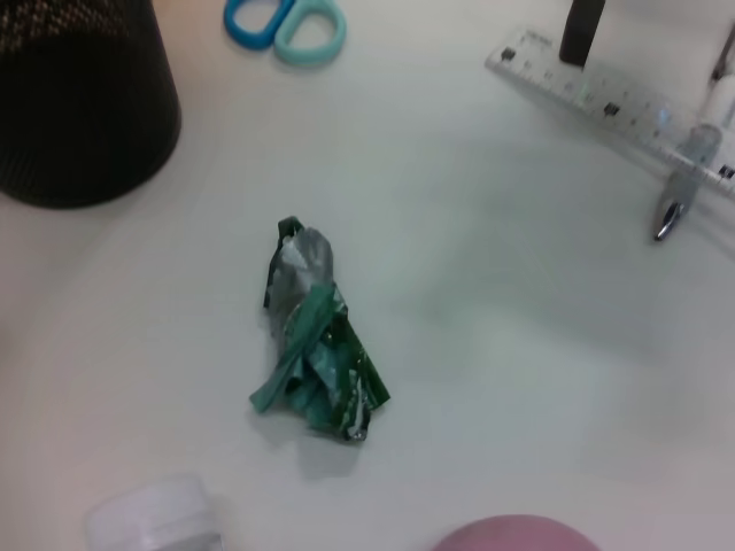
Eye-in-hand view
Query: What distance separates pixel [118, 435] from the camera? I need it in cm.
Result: 22.9
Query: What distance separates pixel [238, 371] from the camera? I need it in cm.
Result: 24.1
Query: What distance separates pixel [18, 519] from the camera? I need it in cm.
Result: 21.7
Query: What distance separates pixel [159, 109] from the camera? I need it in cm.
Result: 25.5
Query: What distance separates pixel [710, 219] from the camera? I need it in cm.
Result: 27.7
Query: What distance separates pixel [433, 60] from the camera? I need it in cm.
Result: 30.3
